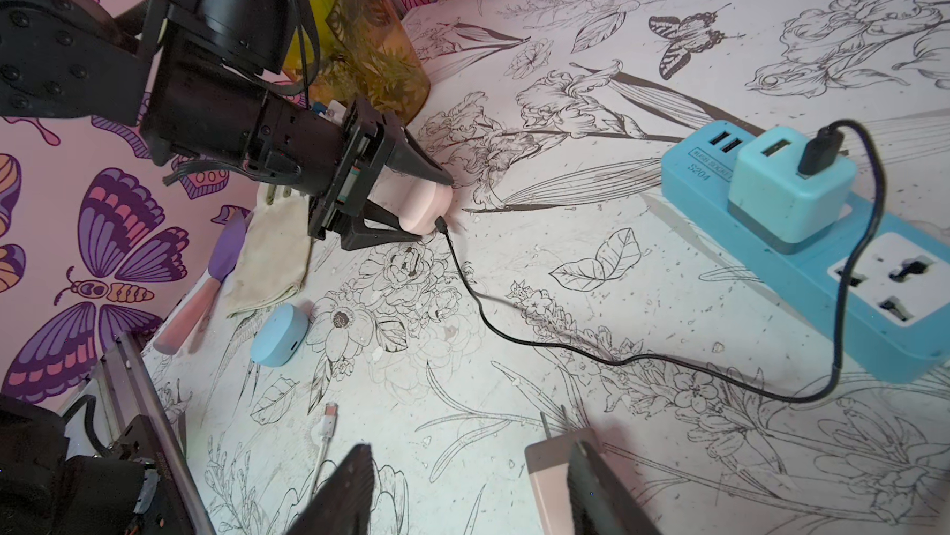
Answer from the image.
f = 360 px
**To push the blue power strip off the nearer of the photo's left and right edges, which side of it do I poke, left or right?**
left

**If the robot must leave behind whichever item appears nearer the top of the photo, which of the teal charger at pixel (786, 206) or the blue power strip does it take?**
the blue power strip

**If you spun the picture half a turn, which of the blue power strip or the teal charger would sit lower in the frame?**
the teal charger

